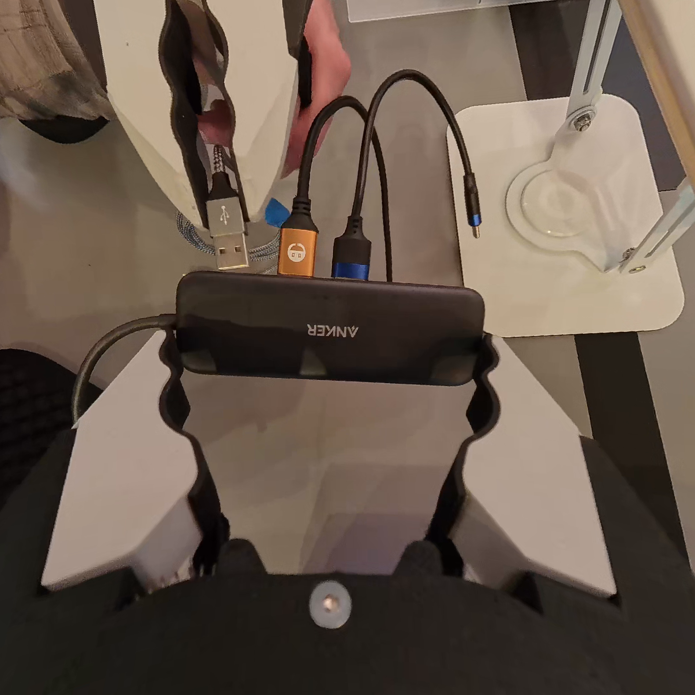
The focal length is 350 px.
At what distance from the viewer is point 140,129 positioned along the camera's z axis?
124 millimetres

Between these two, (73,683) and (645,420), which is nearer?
(73,683)

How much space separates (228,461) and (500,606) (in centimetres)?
26.8

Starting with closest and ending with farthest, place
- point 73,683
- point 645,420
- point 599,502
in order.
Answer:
point 73,683 < point 599,502 < point 645,420

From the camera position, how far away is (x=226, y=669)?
0.041m

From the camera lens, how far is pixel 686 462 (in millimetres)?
272

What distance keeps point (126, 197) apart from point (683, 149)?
1.361 feet

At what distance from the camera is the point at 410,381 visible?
0.476 ft

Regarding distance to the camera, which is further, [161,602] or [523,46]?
[523,46]

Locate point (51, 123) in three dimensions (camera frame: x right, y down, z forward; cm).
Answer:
(-29.9, -22.4, 34.7)

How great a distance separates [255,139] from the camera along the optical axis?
0.125 m

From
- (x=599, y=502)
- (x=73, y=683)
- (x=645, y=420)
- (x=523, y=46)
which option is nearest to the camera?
(x=73, y=683)

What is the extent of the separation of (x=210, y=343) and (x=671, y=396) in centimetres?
33.7

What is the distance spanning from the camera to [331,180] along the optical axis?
34.5 cm

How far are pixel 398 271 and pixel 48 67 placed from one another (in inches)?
11.82

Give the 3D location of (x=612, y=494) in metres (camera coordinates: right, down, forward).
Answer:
(0.052, 0.029, 0.072)

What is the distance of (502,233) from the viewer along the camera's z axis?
0.320 meters

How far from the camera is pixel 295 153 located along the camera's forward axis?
173 millimetres

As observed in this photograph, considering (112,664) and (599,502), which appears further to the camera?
(599,502)

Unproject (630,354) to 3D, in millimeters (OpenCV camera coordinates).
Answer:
(222, 6, 294)

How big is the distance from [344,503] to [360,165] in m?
0.231

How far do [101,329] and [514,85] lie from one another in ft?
1.493

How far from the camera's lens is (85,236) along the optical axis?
1.115 ft
